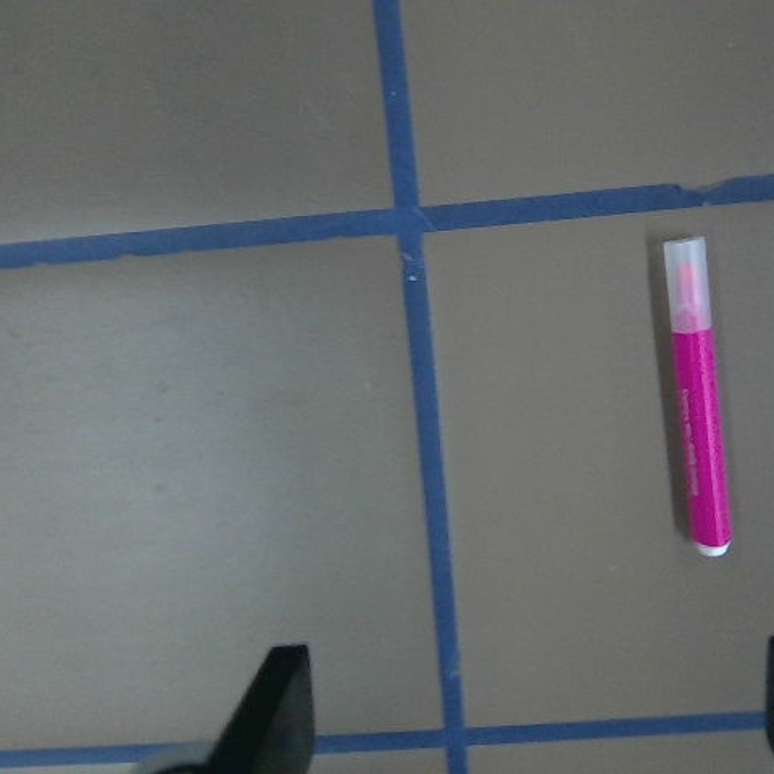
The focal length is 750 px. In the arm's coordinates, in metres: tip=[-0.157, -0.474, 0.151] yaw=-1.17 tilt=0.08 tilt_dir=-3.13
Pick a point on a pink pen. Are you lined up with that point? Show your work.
Pink pen: at (686, 253)
Going straight down, the gripper lands at: (519, 451)
Gap right in the picture ≈ 0.065 m
Gap up in the picture ≈ 0.081 m
Picture right, in the arm's axes = (cos(yaw), sin(yaw)) = (cos(-1.17), sin(-1.17)) = (0.390, -0.921)
Picture up, in the arm's axes = (-sin(yaw), cos(yaw)) = (0.921, 0.390)
Move = gap right × picture right + gap up × picture up = 0.065 × (0.390, -0.921) + 0.081 × (0.921, 0.390) = (0.100, -0.028) m
New position = tip + move = (-0.157, -0.474) + (0.100, -0.028) = (-0.057, -0.502) m
Length of the move = √(0.100² + (-0.028)²) = 0.104 m
Lined up (within 0.02 m)? 0.104 ≥ 0.02, so no
